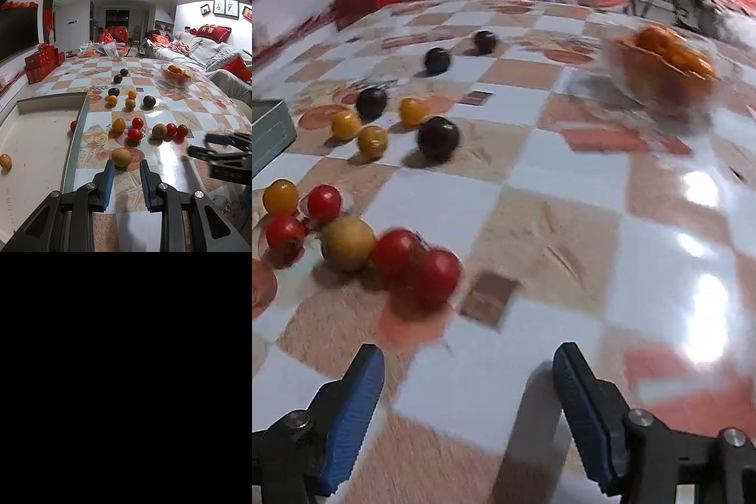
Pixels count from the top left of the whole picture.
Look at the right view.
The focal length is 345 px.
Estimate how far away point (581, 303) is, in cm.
13.6
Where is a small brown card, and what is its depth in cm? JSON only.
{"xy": [490, 292], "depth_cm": 14.4}
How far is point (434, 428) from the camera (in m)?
0.113
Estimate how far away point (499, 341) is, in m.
0.131
